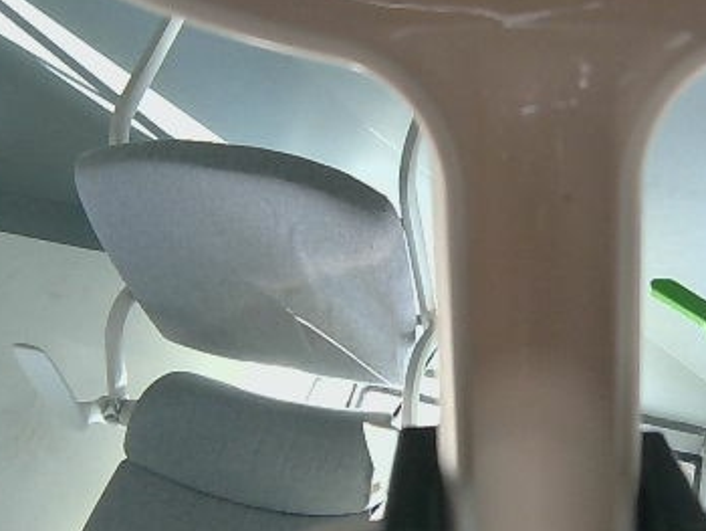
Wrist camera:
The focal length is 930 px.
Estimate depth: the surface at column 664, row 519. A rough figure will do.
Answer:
11 cm.
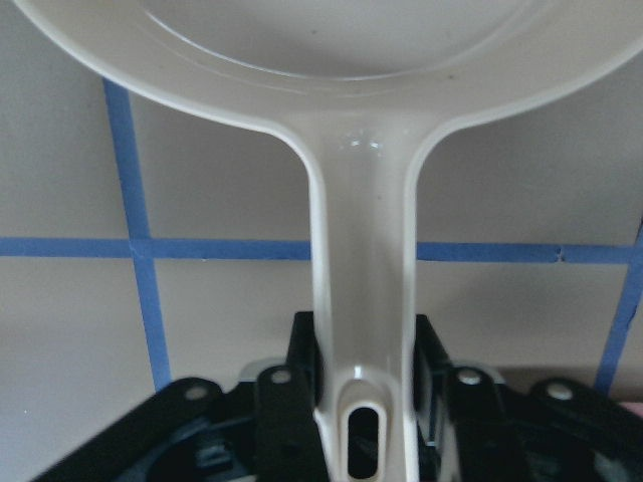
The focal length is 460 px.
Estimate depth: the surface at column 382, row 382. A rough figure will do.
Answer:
14 cm.
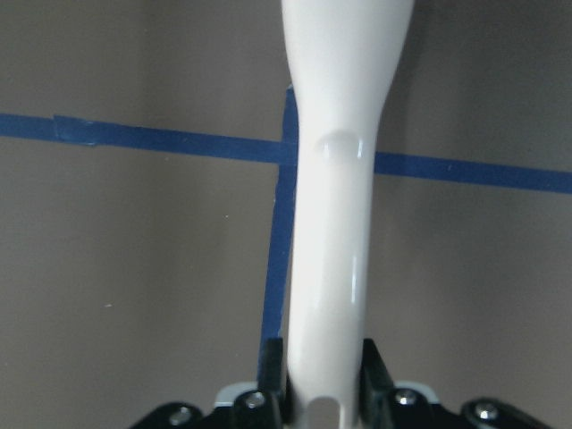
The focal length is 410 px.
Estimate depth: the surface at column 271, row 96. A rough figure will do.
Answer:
17 cm.
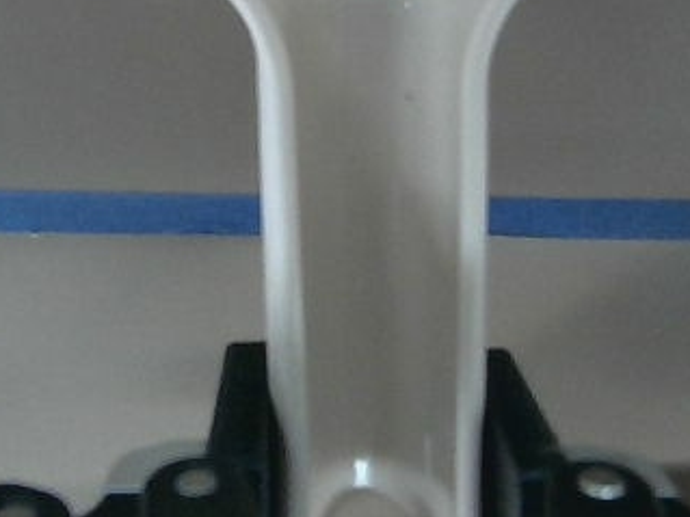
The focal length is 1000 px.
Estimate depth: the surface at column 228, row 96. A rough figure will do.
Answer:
21 cm.
